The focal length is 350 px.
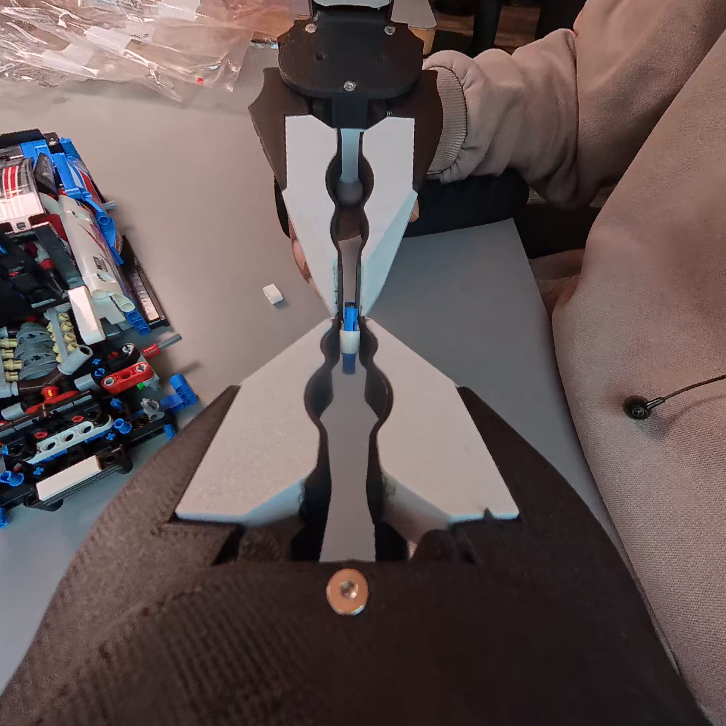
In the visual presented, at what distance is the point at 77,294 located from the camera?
0.585ft

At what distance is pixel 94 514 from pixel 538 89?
42.2 cm

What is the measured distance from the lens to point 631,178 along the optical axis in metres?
0.234

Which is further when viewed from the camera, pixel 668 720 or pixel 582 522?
pixel 582 522

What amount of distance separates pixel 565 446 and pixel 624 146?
26.0 cm

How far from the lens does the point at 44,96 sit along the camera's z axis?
362 millimetres

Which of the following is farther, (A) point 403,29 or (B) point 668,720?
(A) point 403,29

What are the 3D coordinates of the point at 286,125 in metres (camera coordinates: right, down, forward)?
(-0.038, -0.115, 0.162)

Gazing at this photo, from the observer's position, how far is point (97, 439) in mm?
178

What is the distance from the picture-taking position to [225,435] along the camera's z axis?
80 millimetres

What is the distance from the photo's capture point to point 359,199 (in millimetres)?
212

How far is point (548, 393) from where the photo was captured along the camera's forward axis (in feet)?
0.774

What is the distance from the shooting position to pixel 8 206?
6.92 inches

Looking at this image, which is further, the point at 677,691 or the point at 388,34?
the point at 388,34

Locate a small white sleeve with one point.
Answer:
(274, 293)

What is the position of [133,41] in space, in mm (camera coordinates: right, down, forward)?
(-249, -348, 353)

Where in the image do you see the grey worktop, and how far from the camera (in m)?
(205, 191), 0.308 m

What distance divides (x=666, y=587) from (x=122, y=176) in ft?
1.565

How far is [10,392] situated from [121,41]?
410 millimetres

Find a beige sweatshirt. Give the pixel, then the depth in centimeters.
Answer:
(675, 299), 19.0 centimeters
